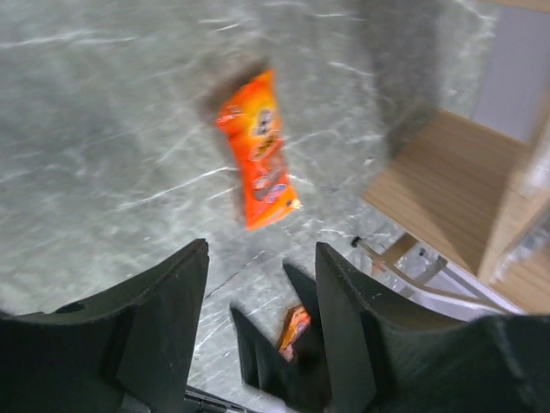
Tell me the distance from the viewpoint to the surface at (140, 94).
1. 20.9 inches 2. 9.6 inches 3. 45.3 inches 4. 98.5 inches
2
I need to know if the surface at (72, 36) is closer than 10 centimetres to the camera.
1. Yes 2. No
2
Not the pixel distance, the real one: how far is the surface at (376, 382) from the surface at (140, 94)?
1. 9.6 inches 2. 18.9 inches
1
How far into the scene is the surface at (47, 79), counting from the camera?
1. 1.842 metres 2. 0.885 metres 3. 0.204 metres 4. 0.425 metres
3
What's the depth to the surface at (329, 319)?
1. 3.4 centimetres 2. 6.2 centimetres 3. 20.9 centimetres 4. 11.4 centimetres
4
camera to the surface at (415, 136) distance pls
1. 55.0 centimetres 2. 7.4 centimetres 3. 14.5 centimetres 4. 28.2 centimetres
1
